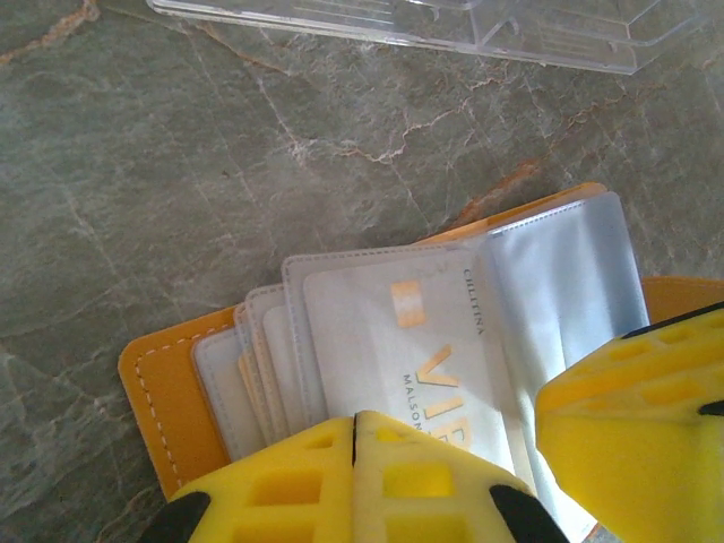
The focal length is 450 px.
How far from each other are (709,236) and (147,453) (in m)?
0.253

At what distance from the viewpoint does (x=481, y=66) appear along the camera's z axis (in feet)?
0.485

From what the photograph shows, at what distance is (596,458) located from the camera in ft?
0.300

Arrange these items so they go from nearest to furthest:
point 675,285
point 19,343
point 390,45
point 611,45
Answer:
point 19,343 → point 390,45 → point 675,285 → point 611,45

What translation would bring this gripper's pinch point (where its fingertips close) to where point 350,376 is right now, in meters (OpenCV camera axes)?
(-0.003, -0.012, 0.005)

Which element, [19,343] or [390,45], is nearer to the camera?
[19,343]

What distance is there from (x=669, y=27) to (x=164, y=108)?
0.808ft

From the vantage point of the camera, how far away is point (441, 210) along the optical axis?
0.132 meters

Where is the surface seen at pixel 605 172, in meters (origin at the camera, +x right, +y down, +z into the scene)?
(0.099, -0.040, 0.176)

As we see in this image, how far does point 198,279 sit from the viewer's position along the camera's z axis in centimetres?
9.6

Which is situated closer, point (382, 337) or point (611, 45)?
point (382, 337)

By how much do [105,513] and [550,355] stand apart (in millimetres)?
119

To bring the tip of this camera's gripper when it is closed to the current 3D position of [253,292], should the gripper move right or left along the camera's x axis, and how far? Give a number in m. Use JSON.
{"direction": "left", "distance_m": 0.024}

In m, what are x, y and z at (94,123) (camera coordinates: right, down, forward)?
(-0.053, -0.030, 0.089)

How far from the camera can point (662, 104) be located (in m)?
0.206

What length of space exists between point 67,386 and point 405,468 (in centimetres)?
6.3

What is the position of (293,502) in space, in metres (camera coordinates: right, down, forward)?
(-0.010, 0.036, 0.070)

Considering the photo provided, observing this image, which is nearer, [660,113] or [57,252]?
[57,252]

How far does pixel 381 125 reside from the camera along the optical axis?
125 mm

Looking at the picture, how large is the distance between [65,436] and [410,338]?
73 mm

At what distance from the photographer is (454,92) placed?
14.0cm

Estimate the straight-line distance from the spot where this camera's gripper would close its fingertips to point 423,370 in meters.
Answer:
0.024

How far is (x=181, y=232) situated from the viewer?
0.095 meters

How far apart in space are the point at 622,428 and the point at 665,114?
0.604 feet

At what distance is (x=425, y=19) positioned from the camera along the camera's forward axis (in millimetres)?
136

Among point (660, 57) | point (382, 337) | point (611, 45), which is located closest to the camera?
point (382, 337)

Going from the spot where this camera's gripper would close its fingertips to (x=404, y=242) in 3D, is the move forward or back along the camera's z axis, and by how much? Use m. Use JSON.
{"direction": "forward", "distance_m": 0.030}
